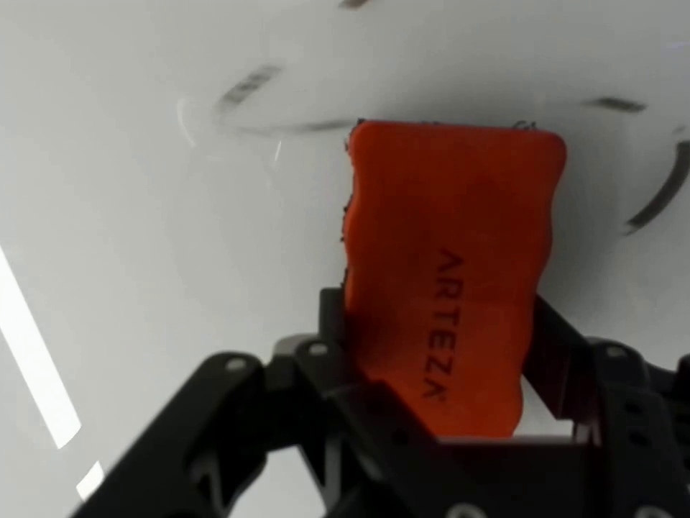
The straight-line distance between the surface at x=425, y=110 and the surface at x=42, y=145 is 127 mm.
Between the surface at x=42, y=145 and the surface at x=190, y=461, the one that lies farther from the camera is the surface at x=42, y=145.
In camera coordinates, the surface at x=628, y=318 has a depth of 174 mm.
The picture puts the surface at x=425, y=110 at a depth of 158 mm.
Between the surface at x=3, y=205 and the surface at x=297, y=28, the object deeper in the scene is the surface at x=3, y=205.
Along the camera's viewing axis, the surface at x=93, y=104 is 167 mm out.
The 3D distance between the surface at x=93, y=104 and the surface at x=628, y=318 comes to 186 mm.
